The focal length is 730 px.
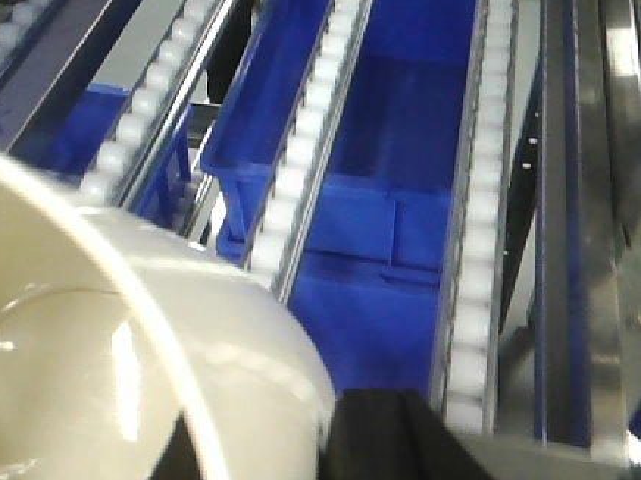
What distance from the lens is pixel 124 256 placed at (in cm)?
8.3

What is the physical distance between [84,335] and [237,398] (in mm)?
91

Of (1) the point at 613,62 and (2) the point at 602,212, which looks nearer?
(2) the point at 602,212

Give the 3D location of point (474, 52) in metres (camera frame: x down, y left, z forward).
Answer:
(-0.167, -0.136, 0.656)

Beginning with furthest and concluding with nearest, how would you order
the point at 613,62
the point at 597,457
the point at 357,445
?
the point at 613,62, the point at 597,457, the point at 357,445

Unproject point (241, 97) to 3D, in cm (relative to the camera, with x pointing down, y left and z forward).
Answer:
(-19.8, 10.9, 101.3)

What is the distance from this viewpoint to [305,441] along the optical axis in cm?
9.9

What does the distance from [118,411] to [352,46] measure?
580 mm

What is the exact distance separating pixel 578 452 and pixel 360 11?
476 millimetres

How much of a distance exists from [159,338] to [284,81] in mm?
1085

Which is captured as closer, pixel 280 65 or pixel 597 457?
pixel 597 457

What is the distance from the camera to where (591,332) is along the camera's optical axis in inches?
17.82

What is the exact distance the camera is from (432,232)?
0.909 m

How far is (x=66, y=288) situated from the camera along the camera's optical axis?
0.539 feet

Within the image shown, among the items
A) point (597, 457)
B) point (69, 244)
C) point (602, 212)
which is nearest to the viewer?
point (69, 244)

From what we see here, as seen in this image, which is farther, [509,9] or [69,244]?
[509,9]

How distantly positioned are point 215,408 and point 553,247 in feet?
1.626

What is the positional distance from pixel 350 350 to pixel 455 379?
0.566 metres

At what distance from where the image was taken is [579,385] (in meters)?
0.439

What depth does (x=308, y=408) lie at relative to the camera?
106 mm

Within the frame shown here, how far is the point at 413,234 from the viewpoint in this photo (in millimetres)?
913

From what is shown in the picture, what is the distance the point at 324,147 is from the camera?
60.5cm

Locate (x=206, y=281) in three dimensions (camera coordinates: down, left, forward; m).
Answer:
(0.006, 0.016, 0.103)
